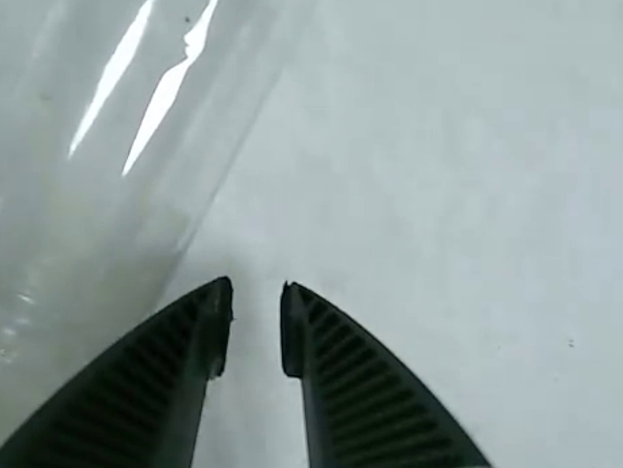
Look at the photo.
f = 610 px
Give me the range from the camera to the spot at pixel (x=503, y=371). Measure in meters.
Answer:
0.157 m.
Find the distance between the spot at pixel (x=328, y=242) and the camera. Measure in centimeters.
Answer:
14.6 cm.
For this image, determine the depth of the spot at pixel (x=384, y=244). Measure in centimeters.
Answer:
14.9 cm.
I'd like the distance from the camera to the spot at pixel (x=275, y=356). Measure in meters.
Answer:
0.145 m.
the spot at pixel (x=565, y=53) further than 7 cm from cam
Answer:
Yes.
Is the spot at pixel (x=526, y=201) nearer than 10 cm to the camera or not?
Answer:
No.
